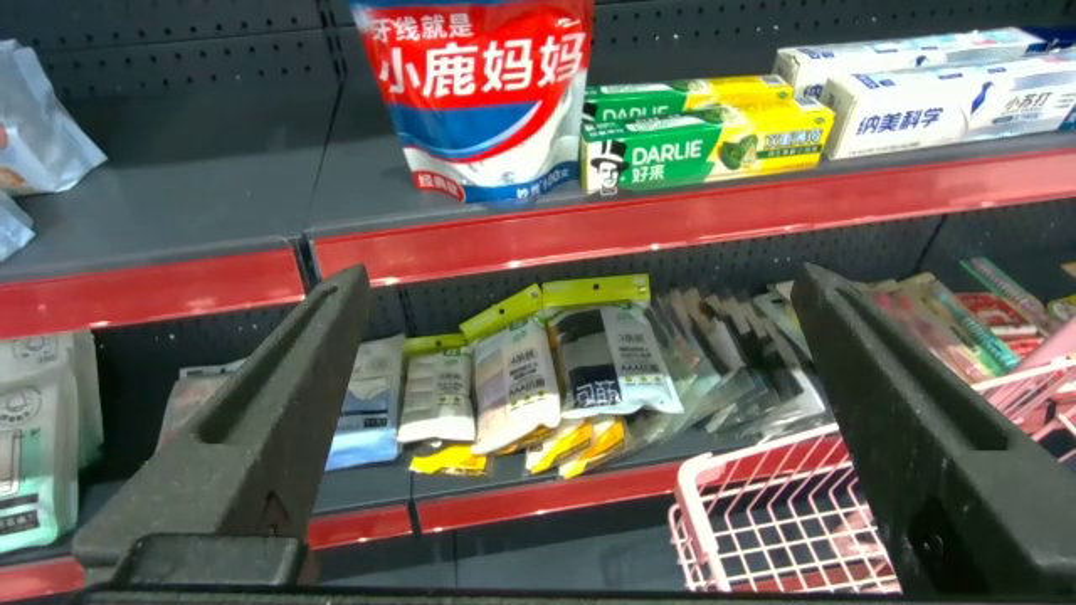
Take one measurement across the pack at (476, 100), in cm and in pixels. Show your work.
True size: about 13.2 cm
Endpoints: (385, 100), (582, 100)
Size in pixels = 582 - 385 = 197 px
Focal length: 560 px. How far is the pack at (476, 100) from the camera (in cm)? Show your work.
Depth = focal length * true size / size in pixels = 560 * 13.2 / 197 = 37.5 cm
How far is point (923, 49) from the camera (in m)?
0.47
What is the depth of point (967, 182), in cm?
44.7
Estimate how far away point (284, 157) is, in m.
0.49
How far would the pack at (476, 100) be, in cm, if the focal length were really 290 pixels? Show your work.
Depth = focal length * true size / size in pixels = 290 * 13.2 / 197 = 19.4 cm
